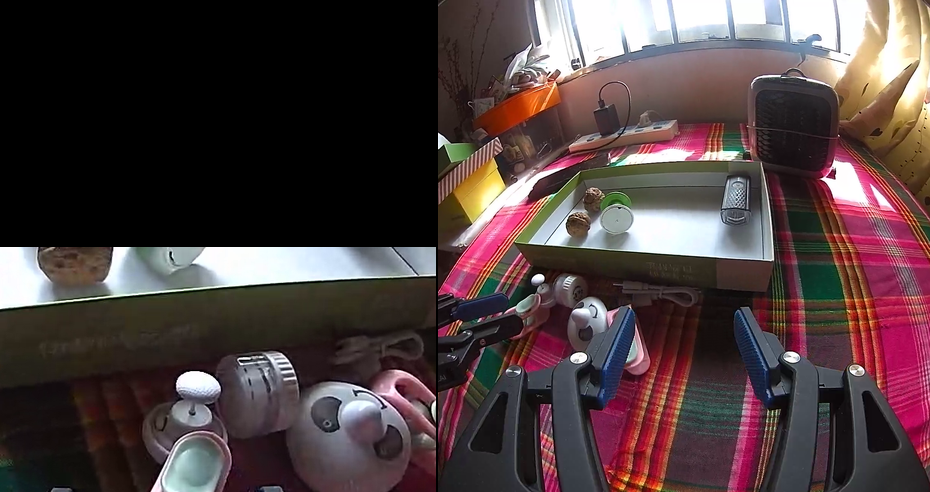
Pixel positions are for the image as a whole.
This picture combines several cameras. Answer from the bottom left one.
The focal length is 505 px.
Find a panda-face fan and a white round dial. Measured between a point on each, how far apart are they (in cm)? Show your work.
Panda-face fan: at (349, 445), depth ≈ 15.2 cm
White round dial: at (259, 391), depth ≈ 15.1 cm
Difference in the image plane ≈ 3.4 cm
Depth difference = 15.2 - 15.1 = 0.1 cm
Total distance = √(difference in the image plane² + depth difference²) = √(3.4² + 0.1²) = 3.4 cm
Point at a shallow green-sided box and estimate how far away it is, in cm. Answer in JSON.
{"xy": [214, 334], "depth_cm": 17.5}
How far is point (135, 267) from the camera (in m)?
0.22
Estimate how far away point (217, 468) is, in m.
0.13
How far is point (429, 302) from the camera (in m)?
0.21
